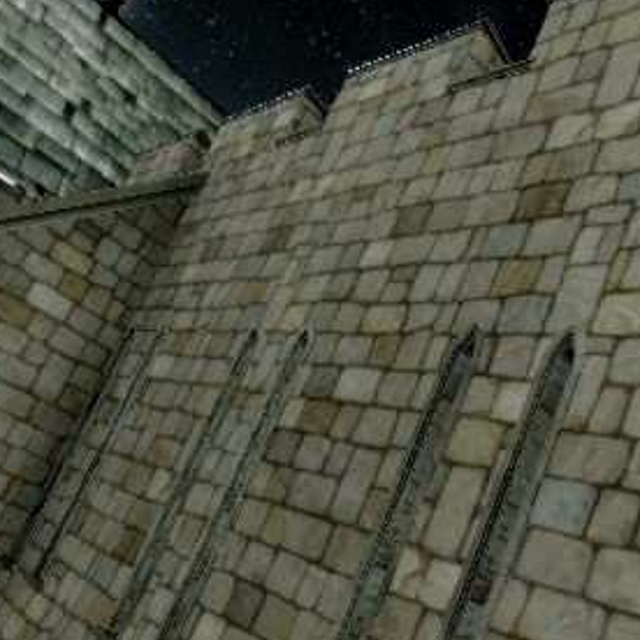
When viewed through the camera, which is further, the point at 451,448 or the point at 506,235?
the point at 506,235

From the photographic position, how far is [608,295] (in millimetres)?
5079

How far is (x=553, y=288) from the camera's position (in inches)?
217

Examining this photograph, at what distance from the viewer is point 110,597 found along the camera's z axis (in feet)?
25.6

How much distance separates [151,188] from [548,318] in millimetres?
7528

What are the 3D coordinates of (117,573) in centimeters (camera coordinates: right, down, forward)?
(-215, 274, 796)

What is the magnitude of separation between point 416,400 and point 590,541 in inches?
82.4

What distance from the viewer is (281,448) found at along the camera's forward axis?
6.97m

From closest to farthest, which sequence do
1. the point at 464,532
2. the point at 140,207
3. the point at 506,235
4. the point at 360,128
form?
1. the point at 464,532
2. the point at 506,235
3. the point at 360,128
4. the point at 140,207

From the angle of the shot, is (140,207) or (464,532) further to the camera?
(140,207)

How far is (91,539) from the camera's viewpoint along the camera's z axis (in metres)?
8.78

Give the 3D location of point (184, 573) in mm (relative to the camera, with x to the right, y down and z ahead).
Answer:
(-1284, 2445, 7030)

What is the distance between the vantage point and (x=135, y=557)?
7.88 metres

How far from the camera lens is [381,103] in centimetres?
912

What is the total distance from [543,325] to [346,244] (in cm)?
310

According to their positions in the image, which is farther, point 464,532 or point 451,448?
point 451,448

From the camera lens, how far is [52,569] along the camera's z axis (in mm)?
9127

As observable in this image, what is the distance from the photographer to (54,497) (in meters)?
10.1

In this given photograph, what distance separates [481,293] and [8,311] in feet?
22.8

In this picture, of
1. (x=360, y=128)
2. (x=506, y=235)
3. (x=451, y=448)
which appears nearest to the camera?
(x=451, y=448)

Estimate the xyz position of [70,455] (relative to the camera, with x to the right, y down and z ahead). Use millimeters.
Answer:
(-3388, 1930, 10584)

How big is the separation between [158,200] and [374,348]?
591cm

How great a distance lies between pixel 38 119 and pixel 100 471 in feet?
27.6
